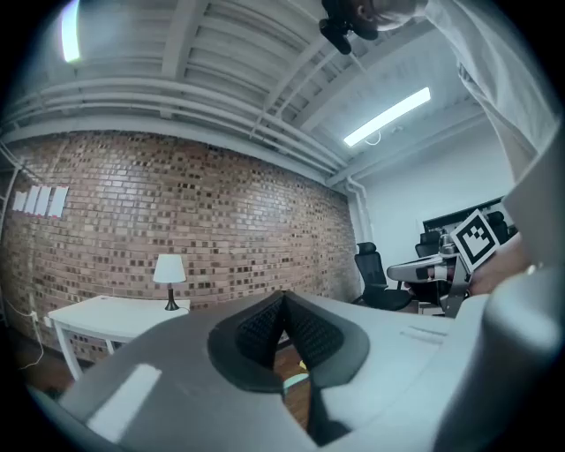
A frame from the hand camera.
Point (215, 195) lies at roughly 1.25 metres from the camera.
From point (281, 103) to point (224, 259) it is 2.03 metres.
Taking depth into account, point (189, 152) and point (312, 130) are 1.82 metres apart.
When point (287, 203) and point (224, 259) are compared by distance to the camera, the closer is point (224, 259).
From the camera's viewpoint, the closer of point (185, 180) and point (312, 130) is point (185, 180).
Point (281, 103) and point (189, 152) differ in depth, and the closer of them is point (189, 152).
